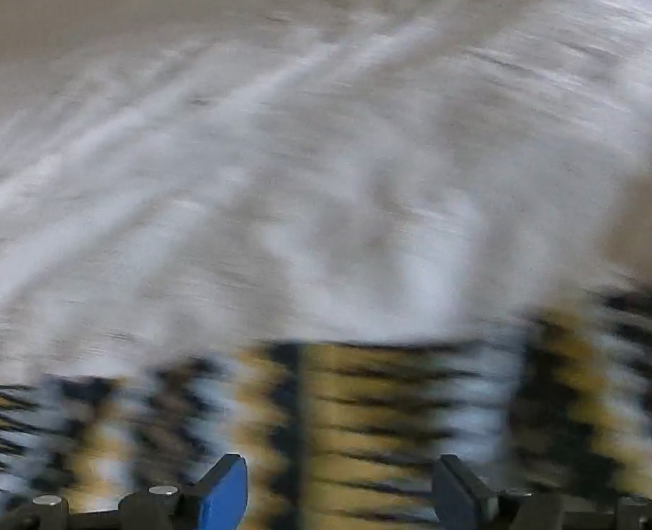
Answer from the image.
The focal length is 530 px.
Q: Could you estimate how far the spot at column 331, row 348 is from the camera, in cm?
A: Approx. 21.6cm
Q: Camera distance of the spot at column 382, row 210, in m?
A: Approx. 0.257m
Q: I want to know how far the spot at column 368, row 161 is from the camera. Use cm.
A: Approx. 27.9cm
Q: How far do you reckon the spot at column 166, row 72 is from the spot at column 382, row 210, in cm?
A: Approx. 36.1cm
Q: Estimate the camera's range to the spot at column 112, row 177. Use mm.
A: Approx. 361mm
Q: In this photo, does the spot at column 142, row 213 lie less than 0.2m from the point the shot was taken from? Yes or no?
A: No
